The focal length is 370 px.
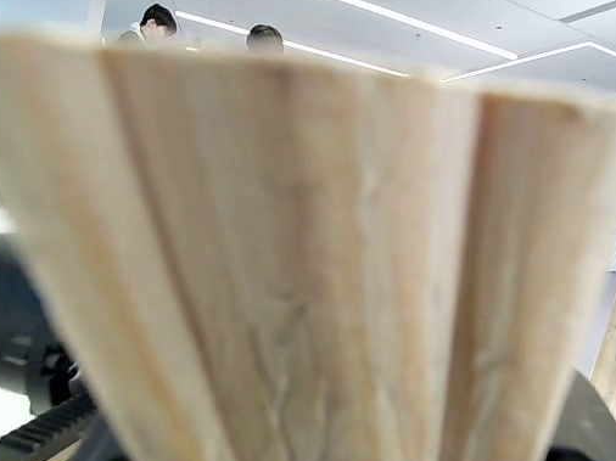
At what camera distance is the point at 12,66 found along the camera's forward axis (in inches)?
1.65

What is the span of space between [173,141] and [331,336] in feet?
0.098

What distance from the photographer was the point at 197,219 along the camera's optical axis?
0.046 meters

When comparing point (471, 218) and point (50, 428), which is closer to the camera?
point (471, 218)

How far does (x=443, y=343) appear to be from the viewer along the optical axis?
4.7 cm

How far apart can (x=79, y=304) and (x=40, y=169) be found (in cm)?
1.6

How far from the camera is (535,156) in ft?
0.136

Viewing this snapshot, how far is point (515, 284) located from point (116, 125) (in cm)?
5.1

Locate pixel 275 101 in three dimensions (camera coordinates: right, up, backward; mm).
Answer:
(-3, 14, -42)

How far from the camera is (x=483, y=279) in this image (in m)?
0.045

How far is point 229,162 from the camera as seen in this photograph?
44 mm

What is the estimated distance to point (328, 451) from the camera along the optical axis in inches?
2.02

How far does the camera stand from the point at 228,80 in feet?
0.138

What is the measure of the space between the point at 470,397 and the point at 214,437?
0.120ft

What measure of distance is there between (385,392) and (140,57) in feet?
0.161

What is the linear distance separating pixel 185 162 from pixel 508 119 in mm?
37

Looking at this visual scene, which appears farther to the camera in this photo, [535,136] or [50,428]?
[50,428]

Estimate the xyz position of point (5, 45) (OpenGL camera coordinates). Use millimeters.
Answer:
(-30, 18, -42)

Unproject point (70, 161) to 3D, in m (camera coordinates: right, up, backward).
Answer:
(-0.026, 0.007, -0.045)

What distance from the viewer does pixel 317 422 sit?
0.050 metres
